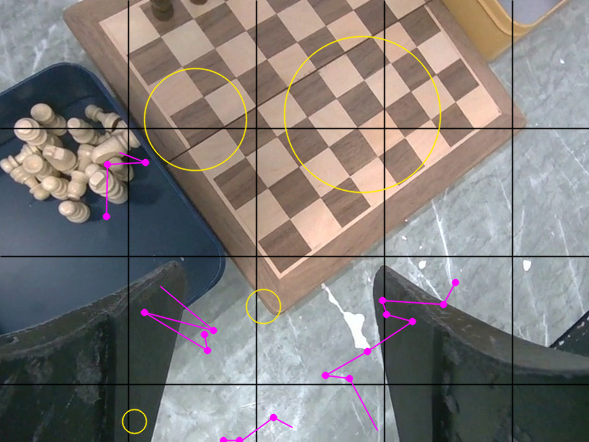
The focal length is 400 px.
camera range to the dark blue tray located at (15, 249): 298 mm
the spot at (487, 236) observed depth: 369 mm
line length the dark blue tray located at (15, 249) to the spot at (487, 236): 398 mm
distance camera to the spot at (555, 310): 371 mm
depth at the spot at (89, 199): 311 mm
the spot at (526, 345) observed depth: 76 mm
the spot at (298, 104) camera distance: 326 mm
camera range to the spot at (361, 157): 330 mm
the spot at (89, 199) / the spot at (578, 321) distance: 451 mm
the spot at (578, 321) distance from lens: 374 mm
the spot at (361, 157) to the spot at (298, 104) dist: 67 mm
